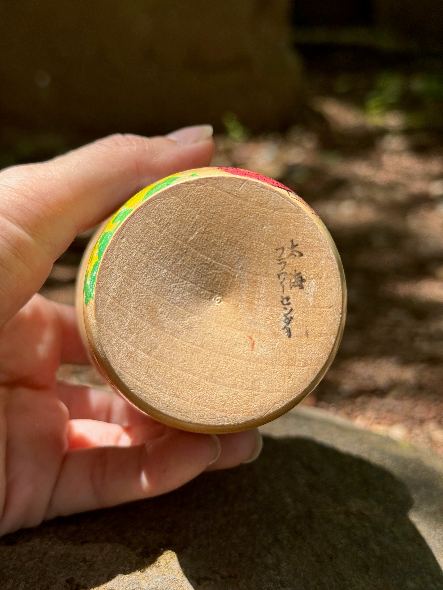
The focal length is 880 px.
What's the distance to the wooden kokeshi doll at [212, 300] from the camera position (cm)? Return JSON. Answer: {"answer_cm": 23.9}
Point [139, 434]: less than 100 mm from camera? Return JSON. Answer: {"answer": false}
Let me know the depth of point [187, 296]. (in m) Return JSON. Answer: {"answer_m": 0.239}
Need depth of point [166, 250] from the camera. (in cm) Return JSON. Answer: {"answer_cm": 23.7}
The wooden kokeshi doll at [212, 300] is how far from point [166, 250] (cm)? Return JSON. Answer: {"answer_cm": 1.8}
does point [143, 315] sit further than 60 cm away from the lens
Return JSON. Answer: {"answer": false}
